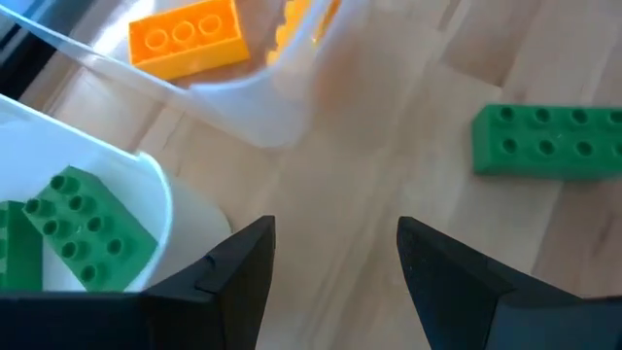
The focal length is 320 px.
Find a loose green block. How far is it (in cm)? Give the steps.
Position in the image: (546, 141)
Opposite edges: (545, 178), (547, 105)
Apparent size = √((547 − 545)² + (178 − 105)²) = 73 px
Physical size ≈ 3.6 cm
Depth = focal length × physical size / apparent size = 320 × 3.6 / 73 = 15.8 cm
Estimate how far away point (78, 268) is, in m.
0.14
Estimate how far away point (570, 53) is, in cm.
18.1
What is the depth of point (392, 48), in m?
0.19
